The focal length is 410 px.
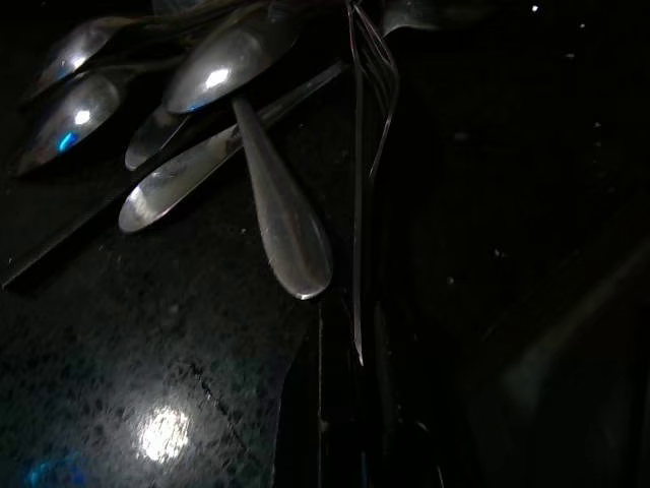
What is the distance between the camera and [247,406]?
114mm

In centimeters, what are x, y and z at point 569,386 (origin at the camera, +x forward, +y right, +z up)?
(10.7, 6.4, -4.0)

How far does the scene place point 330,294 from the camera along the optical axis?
102 mm

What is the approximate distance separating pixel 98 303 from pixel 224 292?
0.146ft

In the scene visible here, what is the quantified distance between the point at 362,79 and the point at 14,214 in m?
0.139

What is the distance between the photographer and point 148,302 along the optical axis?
13.1 centimetres

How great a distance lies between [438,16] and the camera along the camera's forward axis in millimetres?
132

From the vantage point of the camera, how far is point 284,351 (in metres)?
0.119

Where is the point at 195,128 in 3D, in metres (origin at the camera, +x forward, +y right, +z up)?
(0.136, -0.043, 0.035)

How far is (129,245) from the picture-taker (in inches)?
5.53

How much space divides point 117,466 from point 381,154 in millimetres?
115

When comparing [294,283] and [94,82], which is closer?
[294,283]

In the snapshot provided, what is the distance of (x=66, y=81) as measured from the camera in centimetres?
15.1

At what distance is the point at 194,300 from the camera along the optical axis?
0.130m

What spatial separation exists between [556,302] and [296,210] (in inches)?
2.96

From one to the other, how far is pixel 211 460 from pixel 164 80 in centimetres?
12.1

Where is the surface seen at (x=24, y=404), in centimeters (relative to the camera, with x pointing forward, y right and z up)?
(12.6, -9.3, -5.2)

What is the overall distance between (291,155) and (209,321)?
58mm

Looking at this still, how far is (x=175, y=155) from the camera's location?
13.5 cm
